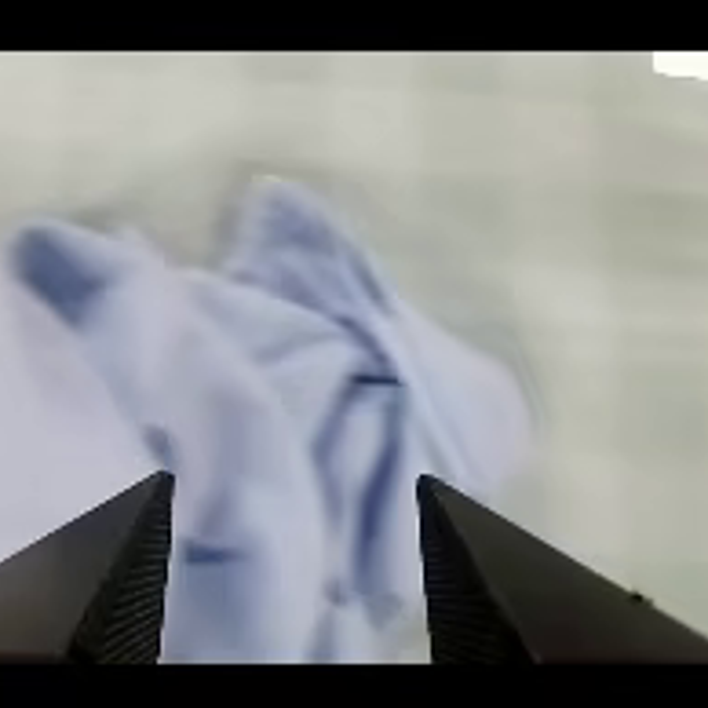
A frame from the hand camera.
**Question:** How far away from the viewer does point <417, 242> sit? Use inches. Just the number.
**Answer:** 14.8

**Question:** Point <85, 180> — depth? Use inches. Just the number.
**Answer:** 14.4

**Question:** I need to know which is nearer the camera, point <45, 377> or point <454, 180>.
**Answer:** point <45, 377>

